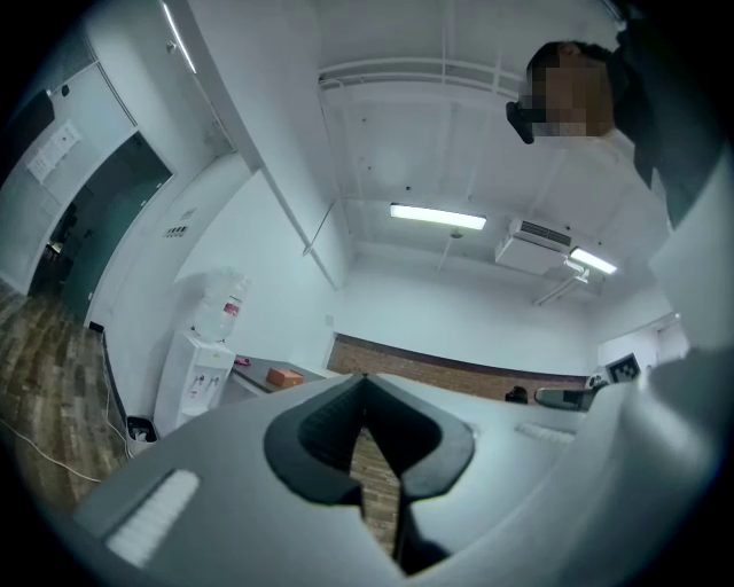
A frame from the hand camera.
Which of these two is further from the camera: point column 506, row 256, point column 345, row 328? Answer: Point column 345, row 328.
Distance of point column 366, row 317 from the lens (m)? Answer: 2.84m.
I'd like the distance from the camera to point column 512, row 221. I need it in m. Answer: 1.68m.
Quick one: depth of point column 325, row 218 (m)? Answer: 2.05m.
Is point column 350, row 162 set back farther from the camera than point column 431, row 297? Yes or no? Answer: No.
